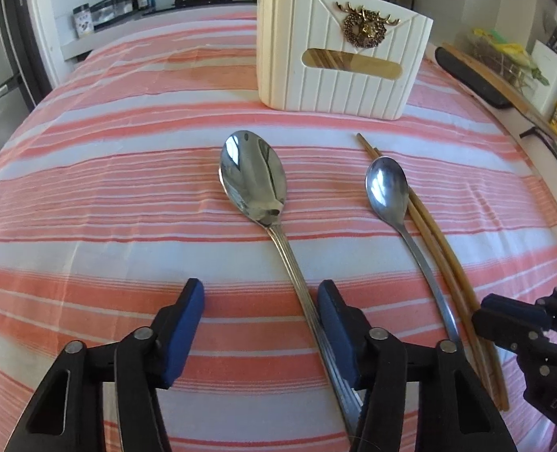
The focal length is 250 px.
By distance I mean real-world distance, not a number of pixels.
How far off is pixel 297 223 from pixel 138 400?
122 mm

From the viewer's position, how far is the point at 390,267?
0.135 meters

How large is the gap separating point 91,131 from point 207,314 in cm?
22.3

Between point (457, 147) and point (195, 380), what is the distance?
12.62 inches

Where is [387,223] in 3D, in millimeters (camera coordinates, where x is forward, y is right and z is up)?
(153, 72, 1)

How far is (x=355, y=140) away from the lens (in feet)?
0.653

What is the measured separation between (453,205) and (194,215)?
0.201 metres

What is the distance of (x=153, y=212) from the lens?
5.64 inches

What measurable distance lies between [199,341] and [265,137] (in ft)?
0.507

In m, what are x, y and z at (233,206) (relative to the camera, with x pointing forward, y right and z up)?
(0.151, -0.027, 0.012)

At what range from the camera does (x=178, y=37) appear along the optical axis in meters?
0.384

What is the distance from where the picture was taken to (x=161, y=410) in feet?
0.271

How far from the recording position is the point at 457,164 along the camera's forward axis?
204 mm

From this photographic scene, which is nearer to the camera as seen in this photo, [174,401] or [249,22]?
[174,401]

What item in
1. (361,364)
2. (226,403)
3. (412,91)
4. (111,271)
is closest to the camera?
(361,364)

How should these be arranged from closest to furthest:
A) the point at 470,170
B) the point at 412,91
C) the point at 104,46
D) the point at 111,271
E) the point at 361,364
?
the point at 361,364 < the point at 111,271 < the point at 470,170 < the point at 412,91 < the point at 104,46

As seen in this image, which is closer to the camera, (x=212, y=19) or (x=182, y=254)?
(x=182, y=254)

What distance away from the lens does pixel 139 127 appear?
7.55 inches

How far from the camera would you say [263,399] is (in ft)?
0.304

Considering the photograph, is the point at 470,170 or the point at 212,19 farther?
the point at 212,19

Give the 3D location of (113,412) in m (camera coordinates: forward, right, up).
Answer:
(0.075, -0.078, -0.093)

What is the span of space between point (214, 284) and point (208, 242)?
0.083 ft

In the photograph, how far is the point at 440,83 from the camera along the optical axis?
0.343 metres
